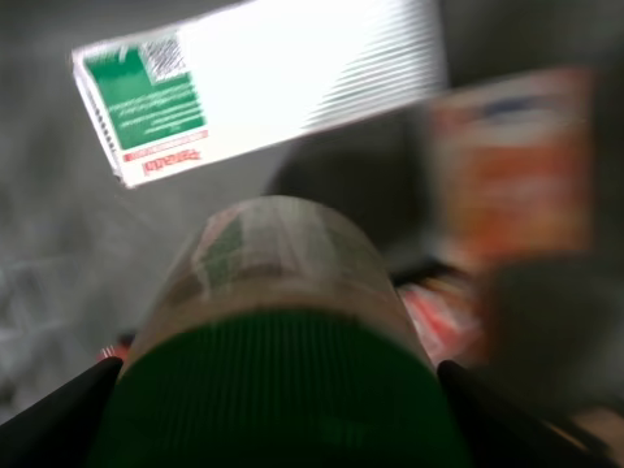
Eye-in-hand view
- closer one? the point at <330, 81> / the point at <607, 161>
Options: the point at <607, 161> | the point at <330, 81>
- the point at <330, 81>
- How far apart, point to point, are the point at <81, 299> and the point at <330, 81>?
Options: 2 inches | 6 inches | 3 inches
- 6 inches
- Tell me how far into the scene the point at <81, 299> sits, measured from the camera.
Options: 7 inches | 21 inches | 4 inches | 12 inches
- 7 inches
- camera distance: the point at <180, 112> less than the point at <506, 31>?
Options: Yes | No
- Yes
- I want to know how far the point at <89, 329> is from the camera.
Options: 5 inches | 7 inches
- 7 inches
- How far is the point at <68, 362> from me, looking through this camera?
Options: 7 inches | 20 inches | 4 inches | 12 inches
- 7 inches
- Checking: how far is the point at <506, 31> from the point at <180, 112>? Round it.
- 6 inches
